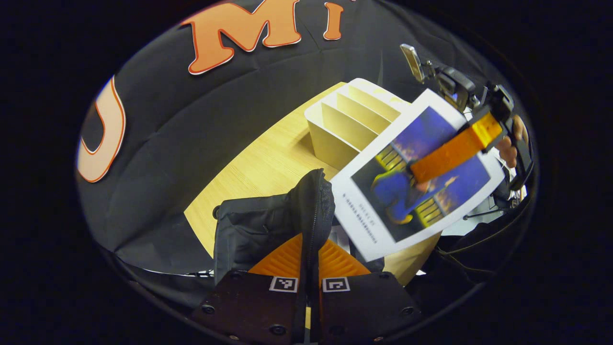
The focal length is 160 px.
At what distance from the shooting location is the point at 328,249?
0.107m

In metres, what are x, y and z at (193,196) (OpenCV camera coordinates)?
(-0.460, 0.096, 0.497)

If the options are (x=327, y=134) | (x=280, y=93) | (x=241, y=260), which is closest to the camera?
(x=241, y=260)

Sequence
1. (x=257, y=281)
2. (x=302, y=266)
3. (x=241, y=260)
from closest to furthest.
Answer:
1. (x=257, y=281)
2. (x=302, y=266)
3. (x=241, y=260)

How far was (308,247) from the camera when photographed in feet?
0.356

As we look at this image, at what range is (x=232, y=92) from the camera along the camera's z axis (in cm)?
35.0

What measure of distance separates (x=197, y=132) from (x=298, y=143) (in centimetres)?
36.3

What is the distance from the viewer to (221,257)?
0.283m

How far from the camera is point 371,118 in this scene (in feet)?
1.375

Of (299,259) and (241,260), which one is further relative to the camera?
(241,260)

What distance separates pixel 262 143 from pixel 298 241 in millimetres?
551

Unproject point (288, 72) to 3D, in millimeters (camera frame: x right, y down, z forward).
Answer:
(-64, -435, 442)

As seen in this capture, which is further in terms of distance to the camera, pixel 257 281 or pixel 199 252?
pixel 199 252

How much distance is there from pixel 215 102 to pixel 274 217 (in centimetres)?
39.3

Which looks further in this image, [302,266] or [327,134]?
[327,134]

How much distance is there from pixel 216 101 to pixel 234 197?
36.4cm

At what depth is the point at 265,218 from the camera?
1.115 ft

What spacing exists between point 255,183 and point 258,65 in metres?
0.446

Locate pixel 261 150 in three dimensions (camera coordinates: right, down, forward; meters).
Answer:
(-0.174, -0.113, 0.577)

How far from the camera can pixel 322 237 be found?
0.390 feet

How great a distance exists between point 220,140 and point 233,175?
0.524ft

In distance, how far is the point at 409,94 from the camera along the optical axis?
2.796ft

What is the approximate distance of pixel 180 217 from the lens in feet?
1.587
